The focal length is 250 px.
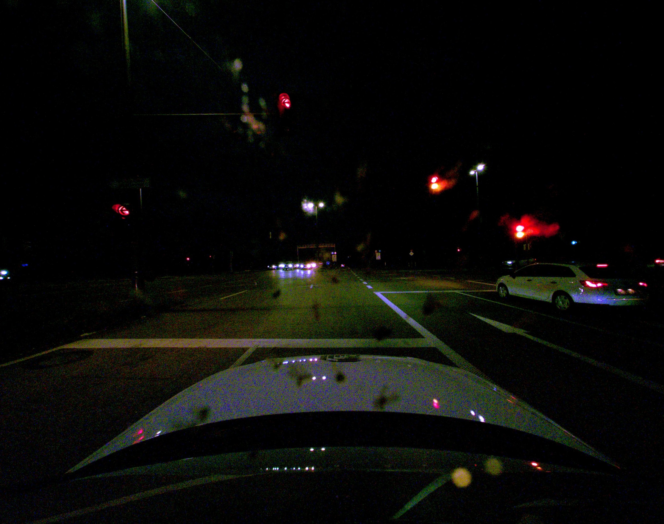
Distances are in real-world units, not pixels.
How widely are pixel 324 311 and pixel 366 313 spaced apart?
4.40 ft

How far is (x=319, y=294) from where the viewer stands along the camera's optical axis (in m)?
11.5

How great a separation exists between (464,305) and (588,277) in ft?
10.1

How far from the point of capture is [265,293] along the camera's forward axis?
41.1 ft

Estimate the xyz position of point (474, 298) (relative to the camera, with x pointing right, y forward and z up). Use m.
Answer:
(5.32, 9.59, -1.44)

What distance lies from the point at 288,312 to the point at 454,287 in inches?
383

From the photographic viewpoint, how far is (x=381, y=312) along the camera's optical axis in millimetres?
7372

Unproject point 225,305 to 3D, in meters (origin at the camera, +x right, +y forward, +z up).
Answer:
(-3.99, 8.96, -1.61)

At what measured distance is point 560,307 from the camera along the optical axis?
23.2 ft

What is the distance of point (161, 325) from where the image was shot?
617 cm

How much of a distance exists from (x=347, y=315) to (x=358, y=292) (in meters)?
5.15

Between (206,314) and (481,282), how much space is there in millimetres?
15823

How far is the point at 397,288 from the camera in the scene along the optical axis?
13.7 metres

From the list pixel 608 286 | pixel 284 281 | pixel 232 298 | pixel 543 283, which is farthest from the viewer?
pixel 284 281

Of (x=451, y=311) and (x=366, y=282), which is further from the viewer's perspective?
(x=366, y=282)

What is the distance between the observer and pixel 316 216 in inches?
1674

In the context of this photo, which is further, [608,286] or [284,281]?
[284,281]

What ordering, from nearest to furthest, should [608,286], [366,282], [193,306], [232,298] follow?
[608,286], [193,306], [232,298], [366,282]

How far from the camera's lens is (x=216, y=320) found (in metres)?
6.65

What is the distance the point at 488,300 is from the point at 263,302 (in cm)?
840

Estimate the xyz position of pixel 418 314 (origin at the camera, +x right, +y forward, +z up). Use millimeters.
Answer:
(2289, 6979, -1492)

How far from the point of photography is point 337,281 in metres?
19.5

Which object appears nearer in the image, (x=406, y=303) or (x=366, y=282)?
(x=406, y=303)
